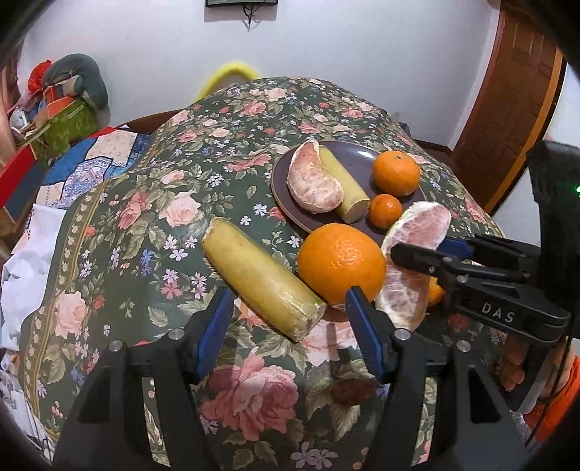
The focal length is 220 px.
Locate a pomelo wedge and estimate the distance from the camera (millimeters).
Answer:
[314, 181], 222 millimeters

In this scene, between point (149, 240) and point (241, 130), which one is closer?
point (149, 240)

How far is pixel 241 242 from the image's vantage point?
16.2 centimetres

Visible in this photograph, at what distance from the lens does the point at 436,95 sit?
1343mm

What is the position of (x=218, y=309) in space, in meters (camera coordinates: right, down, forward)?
(-0.032, 0.034, 0.092)

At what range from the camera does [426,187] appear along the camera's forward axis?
0.289 m

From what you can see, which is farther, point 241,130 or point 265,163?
point 241,130

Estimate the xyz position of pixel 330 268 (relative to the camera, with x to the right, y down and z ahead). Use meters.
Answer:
(0.025, 0.021, 0.134)

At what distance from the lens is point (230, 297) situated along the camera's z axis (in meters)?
0.108

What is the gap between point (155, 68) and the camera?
884 mm

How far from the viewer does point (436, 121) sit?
1.578 metres

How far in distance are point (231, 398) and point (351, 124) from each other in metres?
0.531

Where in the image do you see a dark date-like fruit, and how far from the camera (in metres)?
(353, 393), 0.117 metres

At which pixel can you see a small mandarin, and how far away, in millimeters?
[385,211], 208 millimeters

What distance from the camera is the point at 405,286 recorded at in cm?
15.1

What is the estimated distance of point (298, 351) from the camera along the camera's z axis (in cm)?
13.9

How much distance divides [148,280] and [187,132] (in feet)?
1.271

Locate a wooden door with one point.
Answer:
(508, 91)

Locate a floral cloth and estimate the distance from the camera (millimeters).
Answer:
(163,217), 194 millimeters

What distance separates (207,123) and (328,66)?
1182mm

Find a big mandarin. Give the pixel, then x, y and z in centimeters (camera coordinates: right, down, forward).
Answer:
(397, 173), at (12.6, -7.1, 23.4)

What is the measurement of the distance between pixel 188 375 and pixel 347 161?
0.308 meters

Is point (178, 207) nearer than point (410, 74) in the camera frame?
Yes
